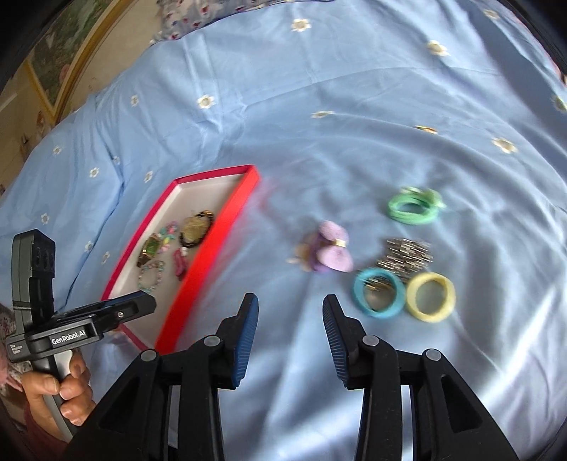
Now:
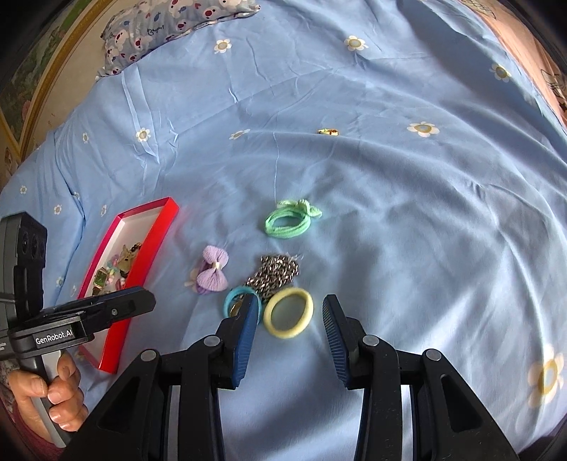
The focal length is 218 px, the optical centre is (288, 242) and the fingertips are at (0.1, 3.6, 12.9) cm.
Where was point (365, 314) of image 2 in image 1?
[495, 301]
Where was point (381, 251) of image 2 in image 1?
[499, 249]
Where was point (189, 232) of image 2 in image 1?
[282, 205]
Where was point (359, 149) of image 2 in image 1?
[465, 153]
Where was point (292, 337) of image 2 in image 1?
[438, 320]
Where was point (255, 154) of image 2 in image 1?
[353, 136]
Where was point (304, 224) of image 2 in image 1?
[431, 213]
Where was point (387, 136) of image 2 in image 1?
[478, 146]
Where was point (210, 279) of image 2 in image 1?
[334, 257]
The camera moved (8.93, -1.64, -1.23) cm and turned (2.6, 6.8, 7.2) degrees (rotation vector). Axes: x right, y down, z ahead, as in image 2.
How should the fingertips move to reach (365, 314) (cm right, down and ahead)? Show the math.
Match in image 1: (495, 301)
Lens distortion: too large to triangulate
Depth by eye ~ 12.4 cm
Right of the camera ~ 4.8 cm
Down from the camera ~ 4.4 cm
Offset = (right, down, depth) - fingertips = (4.8, 4.4, 12.4) - (0.1, 3.6, 12.9) = (4.7, 0.8, -0.5) cm
If I closed now, would that point be between the fingertips? maybe
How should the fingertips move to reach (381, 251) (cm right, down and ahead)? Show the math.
Match in image 1: (499, 249)
Lens distortion: too large to triangulate
Depth by eye ~ 14.9 cm
Right of the camera ~ 6.8 cm
Down from the camera ~ 0.6 cm
Offset = (right, down, depth) - fingertips = (6.8, 0.6, 14.9) - (0.1, 3.6, 12.9) = (6.7, -3.0, 2.0) cm
If I closed now, would that point be between the fingertips? no
